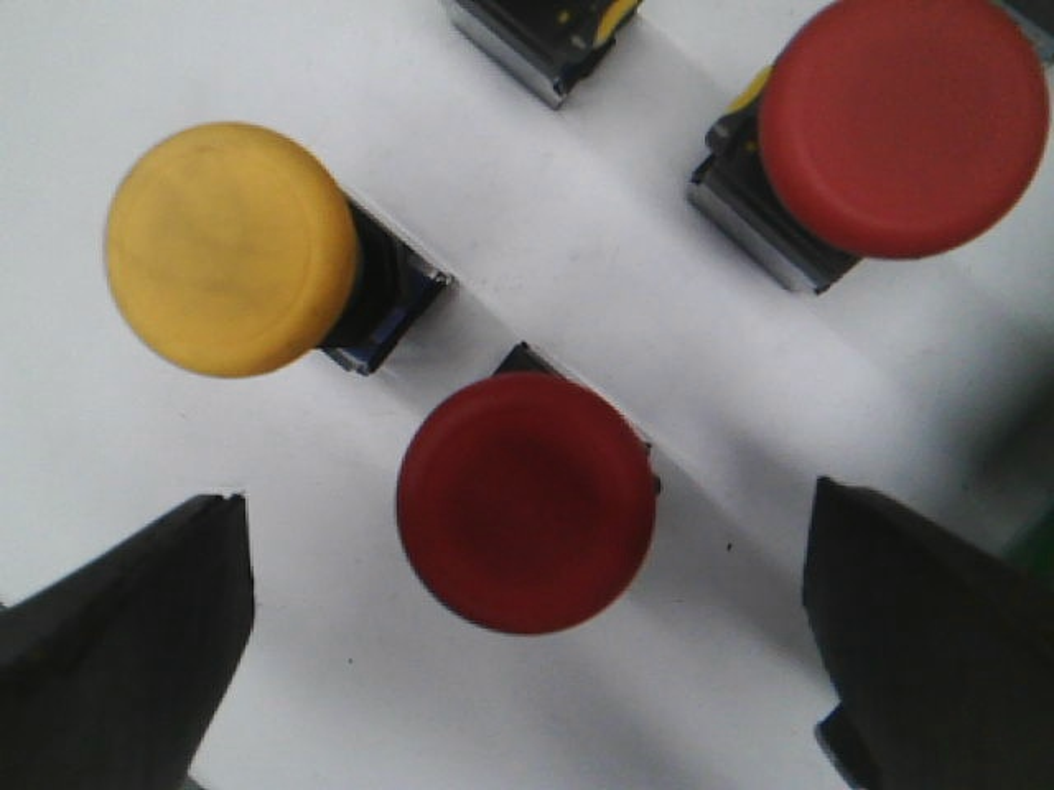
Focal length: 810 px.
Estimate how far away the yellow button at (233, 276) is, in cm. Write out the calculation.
Actual span: about 3.7 cm
Edges: (233, 124), (233, 376)
Span in the image = 376 - 124 = 252 px
Distance from the camera = focal length * actual span / span in the image = 810 * 3.7 / 252 = 11.9 cm
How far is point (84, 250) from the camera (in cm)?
19.8
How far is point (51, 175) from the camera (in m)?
0.198
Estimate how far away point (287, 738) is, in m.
0.197
